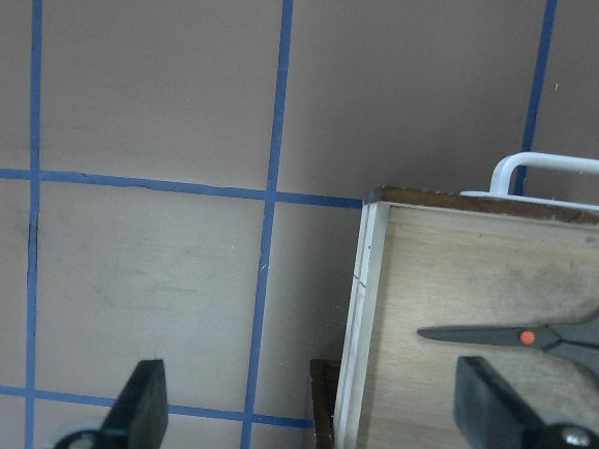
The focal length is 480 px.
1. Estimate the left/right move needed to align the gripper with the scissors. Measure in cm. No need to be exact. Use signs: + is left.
-20
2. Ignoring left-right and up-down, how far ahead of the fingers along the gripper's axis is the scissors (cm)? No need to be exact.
20
